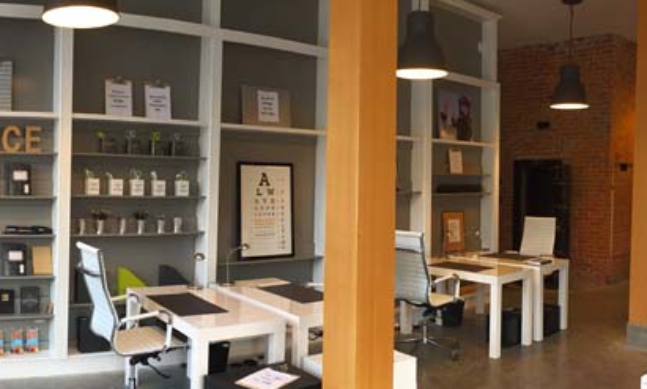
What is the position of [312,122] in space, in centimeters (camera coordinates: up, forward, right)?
(70, 650, -12)

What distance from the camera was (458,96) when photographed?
27.1 feet

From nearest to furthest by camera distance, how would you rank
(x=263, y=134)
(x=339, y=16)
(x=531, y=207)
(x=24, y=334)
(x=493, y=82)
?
(x=339, y=16)
(x=24, y=334)
(x=263, y=134)
(x=493, y=82)
(x=531, y=207)

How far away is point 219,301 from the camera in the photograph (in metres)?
4.51

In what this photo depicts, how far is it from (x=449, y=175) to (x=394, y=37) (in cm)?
544

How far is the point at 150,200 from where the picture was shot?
5469 millimetres

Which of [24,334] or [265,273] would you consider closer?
[24,334]

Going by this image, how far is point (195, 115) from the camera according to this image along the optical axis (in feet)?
18.5

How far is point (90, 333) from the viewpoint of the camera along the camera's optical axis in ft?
16.2

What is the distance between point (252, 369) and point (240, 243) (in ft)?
7.78

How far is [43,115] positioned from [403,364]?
3101 mm

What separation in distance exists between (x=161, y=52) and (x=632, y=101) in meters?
7.59

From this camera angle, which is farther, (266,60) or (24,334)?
(266,60)

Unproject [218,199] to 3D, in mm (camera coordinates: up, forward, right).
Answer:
(-40, 5545, -897)

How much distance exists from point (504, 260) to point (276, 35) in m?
3.25

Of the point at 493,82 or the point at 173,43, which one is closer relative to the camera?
the point at 173,43

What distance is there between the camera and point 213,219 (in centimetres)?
544

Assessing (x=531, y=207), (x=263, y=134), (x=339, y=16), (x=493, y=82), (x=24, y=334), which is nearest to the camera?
(x=339, y=16)

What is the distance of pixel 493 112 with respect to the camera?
8.51 m

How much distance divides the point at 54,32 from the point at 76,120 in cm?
69

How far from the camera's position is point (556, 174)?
1023 cm

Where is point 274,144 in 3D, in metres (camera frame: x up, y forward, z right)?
(0.47, 6.22, -0.46)

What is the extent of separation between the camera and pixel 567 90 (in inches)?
292
